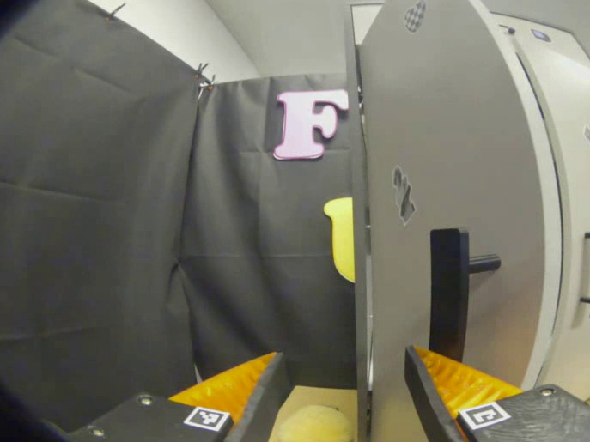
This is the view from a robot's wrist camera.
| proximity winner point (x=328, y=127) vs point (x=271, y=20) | point (x=328, y=127) |
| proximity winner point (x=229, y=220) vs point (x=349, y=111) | point (x=349, y=111) |
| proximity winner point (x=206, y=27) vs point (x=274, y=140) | point (x=274, y=140) |
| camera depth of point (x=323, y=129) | 40.3 inches |
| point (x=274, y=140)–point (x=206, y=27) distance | 70.6 inches |
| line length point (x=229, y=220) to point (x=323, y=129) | 21.1 inches |
